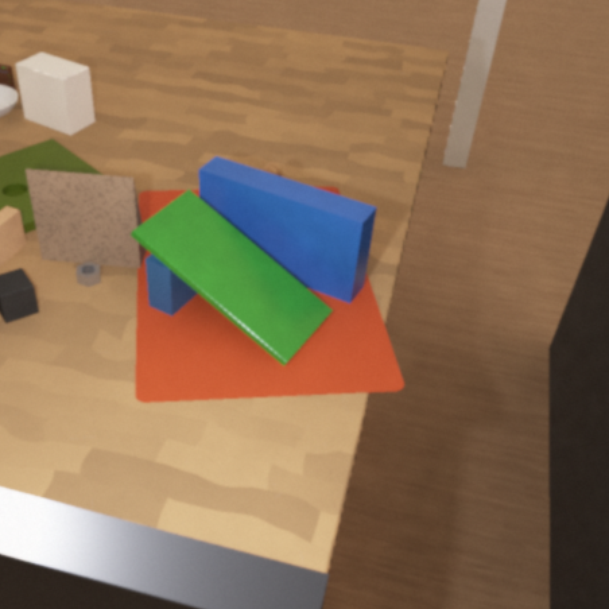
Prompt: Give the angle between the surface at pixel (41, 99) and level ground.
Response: approximately 90°

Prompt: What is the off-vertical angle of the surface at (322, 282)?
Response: approximately 0°

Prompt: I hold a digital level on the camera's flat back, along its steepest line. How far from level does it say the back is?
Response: approximately 51°

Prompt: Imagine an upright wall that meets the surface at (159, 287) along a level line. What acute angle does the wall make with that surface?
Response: approximately 0°

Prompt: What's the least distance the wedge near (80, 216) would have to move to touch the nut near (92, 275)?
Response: approximately 1.3cm

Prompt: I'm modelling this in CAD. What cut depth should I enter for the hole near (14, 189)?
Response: approximately 0.9cm

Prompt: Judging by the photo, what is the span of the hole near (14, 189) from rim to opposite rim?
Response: approximately 3.1cm

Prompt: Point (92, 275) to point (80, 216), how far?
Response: approximately 6.6cm

